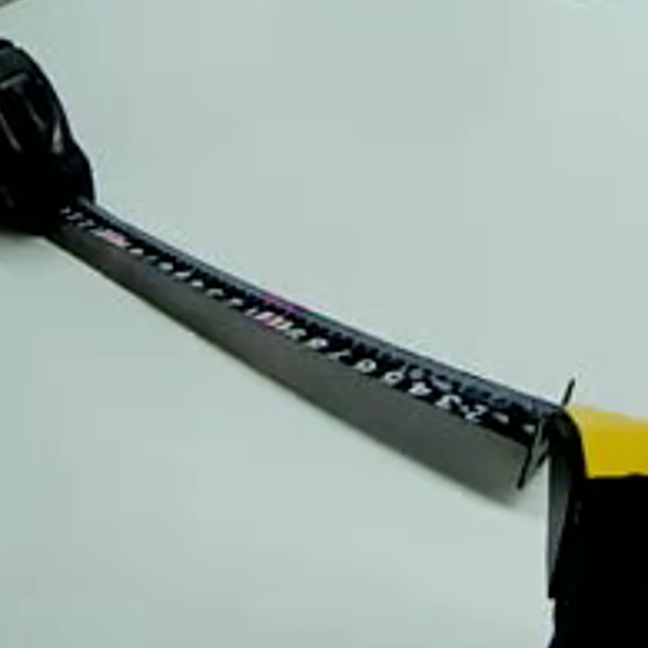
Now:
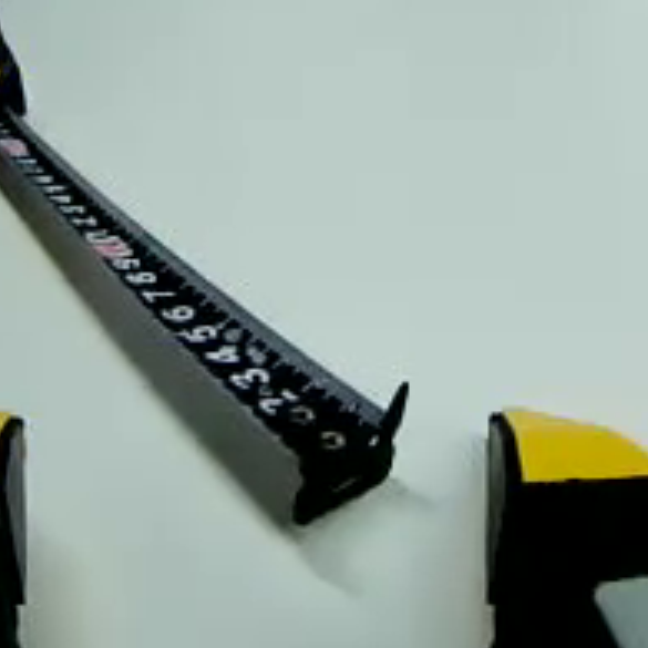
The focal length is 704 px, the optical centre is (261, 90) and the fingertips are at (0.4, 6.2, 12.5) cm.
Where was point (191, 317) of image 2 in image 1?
[349, 358]
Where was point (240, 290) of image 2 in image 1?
[382, 332]
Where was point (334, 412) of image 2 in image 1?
[518, 417]
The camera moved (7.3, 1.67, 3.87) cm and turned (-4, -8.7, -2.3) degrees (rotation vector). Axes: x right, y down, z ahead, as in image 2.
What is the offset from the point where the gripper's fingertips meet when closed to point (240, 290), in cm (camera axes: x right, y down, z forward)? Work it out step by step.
In image 1: (382, 332)
Lens distortion: noticeable, but triangulation still works here
Without the rotation = (382, 332) rotated by (4, 8.7, 2.3) degrees = (483, 293)
Parallax in x = 483 - 240 = 243 px
Pixels from centre = 483 - 261 = 222 px
Depth = (focal length * move right - pixels from centre * move ahead) / parallax = (704 * 7.3 - 222 * 3.87) / 243 = (5139.2 - 859.14) / 243 = 4280.06 / 243 = 17.6 cm
Right of the camera = (x - centre x) * depth / focal length = (240 - 261) * 17.6 / 704 = -0.5 cm
Down from the camera = (y - centre y) * depth / focal length = (290 - 90) * 17.6 / 704 = 5.0 cm
Offset = (right, down, depth) - fingertips = (-0.5, 5.0, 17.6) - (0.4, 6.2, 12.5) = (-0.9, -1.2, 5.1) cm
Would closing now pinch that exact spot? no
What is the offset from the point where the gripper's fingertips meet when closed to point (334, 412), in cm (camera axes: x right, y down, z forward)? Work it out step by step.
In image 1: (518, 417)
Lens distortion: too large to triangulate
Depth by eye ~ 12.2 cm
Right of the camera ~ 1.4 cm
Down from the camera ~ 6.0 cm
Offset = (right, down, depth) - fingertips = (1.4, 6.0, 12.2) - (0.4, 6.2, 12.5) = (1.0, -0.2, -0.3) cm
Would closing now pinch that exact spot? yes
